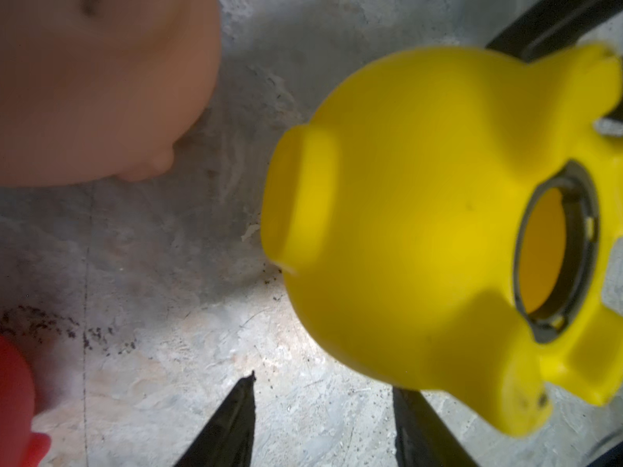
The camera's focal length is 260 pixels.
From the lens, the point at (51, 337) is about 128 mm away.
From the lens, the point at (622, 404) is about 218 mm away.
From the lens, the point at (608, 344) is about 74 mm away.
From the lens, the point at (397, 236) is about 59 mm away.
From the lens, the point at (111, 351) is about 134 mm away.
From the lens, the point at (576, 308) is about 74 mm away.
